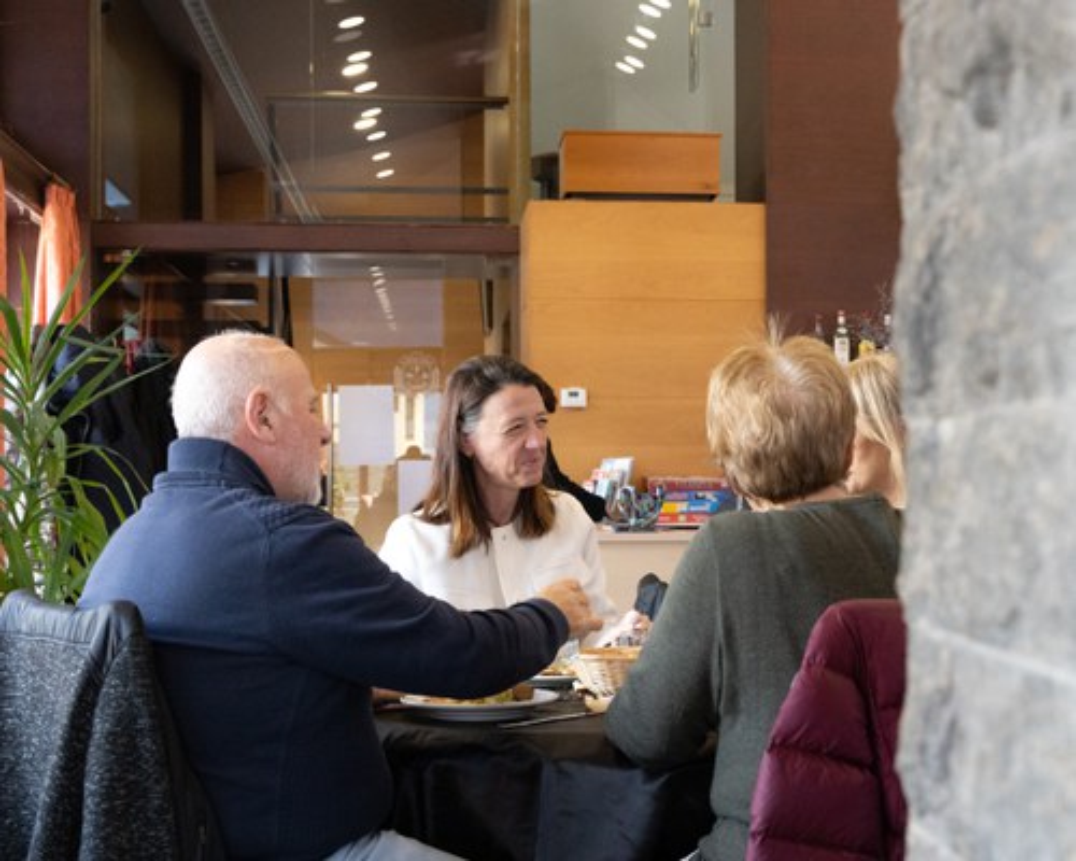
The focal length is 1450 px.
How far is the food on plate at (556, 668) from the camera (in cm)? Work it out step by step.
Edges: (538, 674), (573, 674)
Actual size ≈ 6.6 cm
Size in pixels = 573 - 538 = 35 px
Distance from the camera = focal length · actual size / size in pixels = 1450 · 6.6 / 35 = 273.4 cm
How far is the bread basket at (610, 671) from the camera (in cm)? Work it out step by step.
Edges: (572, 659), (636, 659)
Actual size ≈ 11.5 cm
Size in pixels = 636 - 572 = 64 px
Distance from the camera = focal length · actual size / size in pixels = 1450 · 11.5 / 64 = 260.5 cm
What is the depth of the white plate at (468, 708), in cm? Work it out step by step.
Edges: (399, 707), (556, 699)
Actual size ≈ 25.5 cm
Size in pixels = √((556 - 399)² + (707 - 699)²) = 157 px
Distance from the camera = focal length · actual size / size in pixels = 1450 · 25.5 / 157 = 235.5 cm
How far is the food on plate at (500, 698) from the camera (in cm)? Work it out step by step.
Edges: (423, 702), (532, 686)
Actual size ≈ 18.5 cm
Size in pixels = √((532 - 423)² + (702 - 686)²) = 110 px
Distance from the camera = focal length · actual size / size in pixels = 1450 · 18.5 / 110 = 243.9 cm
